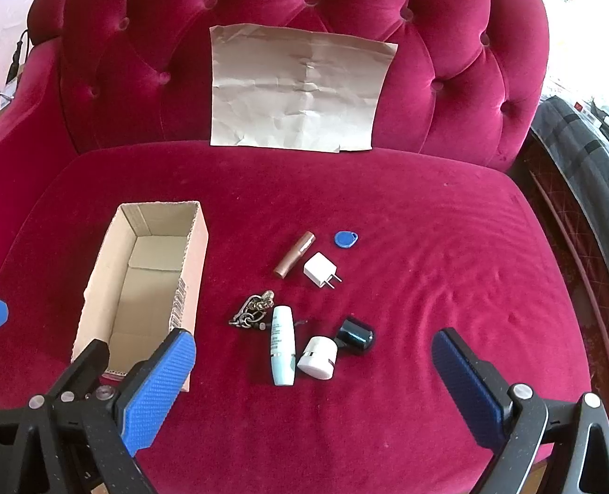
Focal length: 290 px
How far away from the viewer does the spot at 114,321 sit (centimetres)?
29.8
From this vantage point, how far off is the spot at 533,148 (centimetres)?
64.2
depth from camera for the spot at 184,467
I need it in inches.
8.7
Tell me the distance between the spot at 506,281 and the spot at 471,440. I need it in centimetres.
25.6
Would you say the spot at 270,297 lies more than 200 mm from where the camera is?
yes
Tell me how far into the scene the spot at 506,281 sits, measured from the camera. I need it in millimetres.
380
